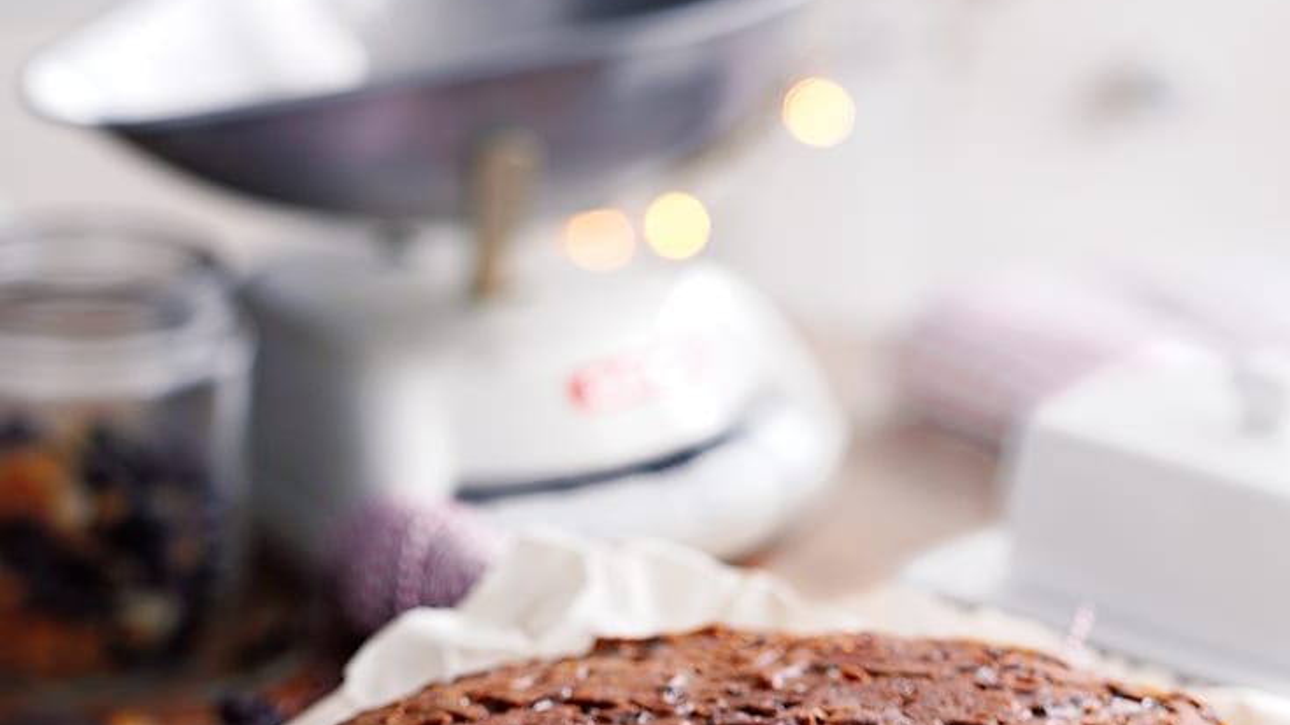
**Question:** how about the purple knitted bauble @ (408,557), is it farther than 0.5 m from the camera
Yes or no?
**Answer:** yes

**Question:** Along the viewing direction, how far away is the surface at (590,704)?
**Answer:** 1.04 m, roughly.

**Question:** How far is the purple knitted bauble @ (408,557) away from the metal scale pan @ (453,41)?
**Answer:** ~0.24 m

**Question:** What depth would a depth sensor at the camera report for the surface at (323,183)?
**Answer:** That's 1.30 m.

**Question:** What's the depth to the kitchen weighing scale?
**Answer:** 1.32 m or so.

